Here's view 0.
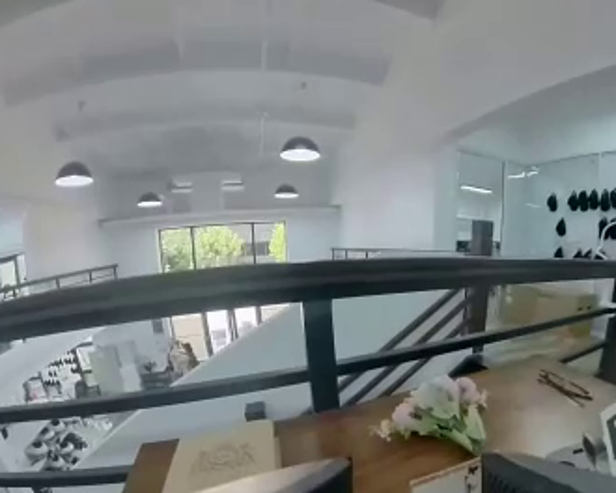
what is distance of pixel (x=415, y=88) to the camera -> about 328 centimetres
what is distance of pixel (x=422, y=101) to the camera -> about 312 centimetres
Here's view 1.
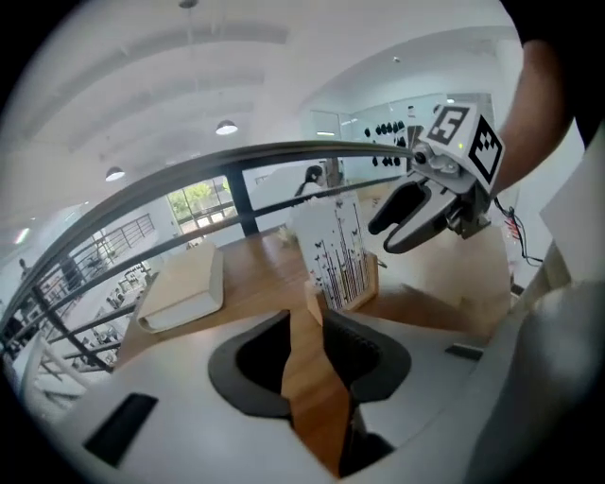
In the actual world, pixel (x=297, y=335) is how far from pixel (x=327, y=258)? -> about 11 centimetres
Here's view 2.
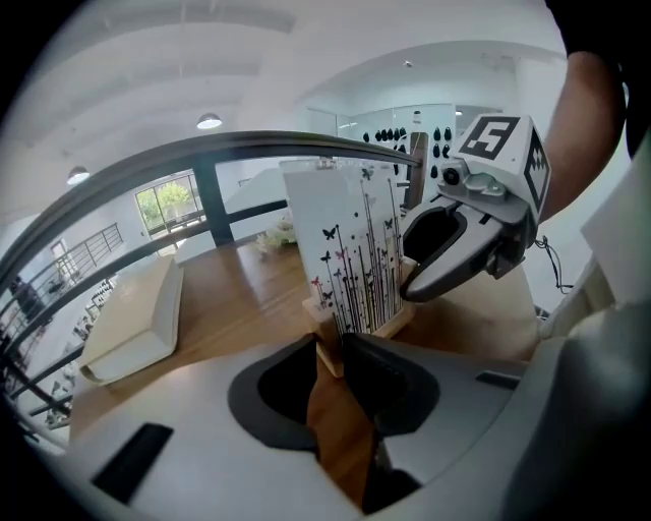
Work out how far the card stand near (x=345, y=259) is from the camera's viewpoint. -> about 9 centimetres
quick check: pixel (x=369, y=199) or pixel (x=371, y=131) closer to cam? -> pixel (x=369, y=199)
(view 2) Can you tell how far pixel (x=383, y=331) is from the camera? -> about 12 centimetres
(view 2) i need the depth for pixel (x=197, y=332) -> about 15 centimetres
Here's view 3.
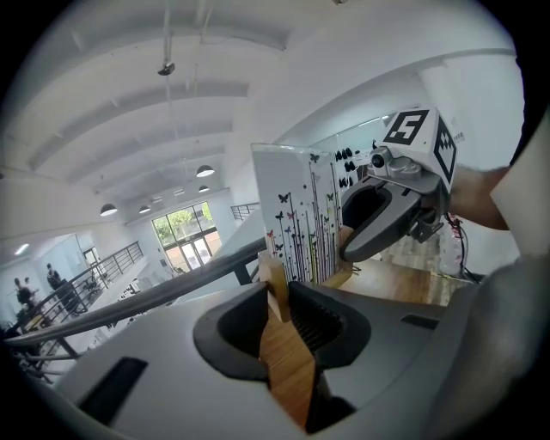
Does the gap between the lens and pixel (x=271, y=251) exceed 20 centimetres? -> no
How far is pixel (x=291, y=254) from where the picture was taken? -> about 10 centimetres
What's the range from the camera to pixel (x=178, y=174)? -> about 446 centimetres
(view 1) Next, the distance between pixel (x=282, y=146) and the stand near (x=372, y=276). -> about 52 centimetres
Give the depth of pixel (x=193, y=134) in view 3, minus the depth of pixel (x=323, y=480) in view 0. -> 290 centimetres
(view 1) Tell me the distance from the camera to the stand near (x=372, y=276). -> about 17 centimetres
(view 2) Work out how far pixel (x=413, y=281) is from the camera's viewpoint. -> about 11 centimetres
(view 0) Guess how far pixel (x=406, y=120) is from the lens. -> about 351 centimetres
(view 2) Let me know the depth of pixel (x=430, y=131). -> about 214 centimetres
